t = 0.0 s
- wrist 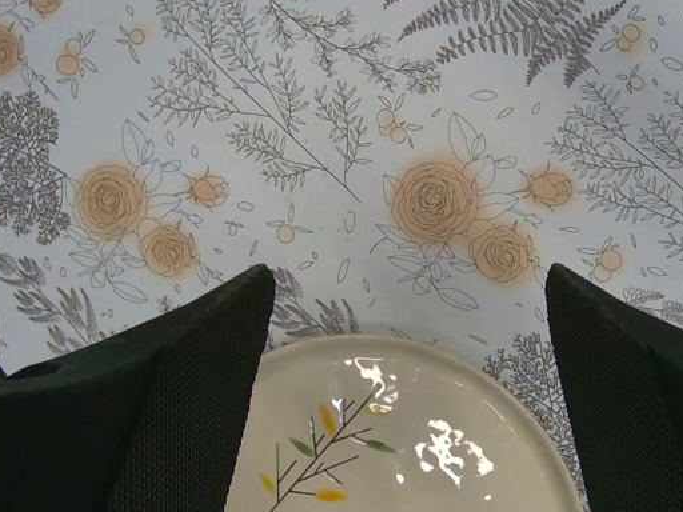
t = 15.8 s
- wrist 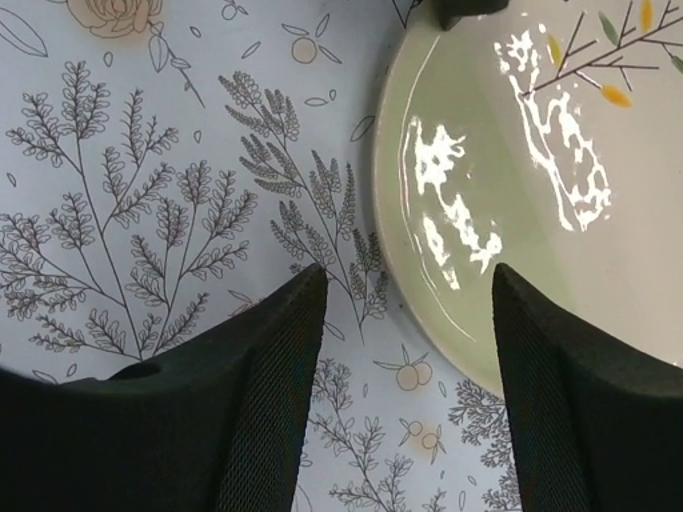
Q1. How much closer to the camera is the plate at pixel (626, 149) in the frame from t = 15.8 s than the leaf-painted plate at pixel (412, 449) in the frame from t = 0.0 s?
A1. 40 mm

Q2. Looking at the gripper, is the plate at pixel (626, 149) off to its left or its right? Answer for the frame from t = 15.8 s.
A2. right

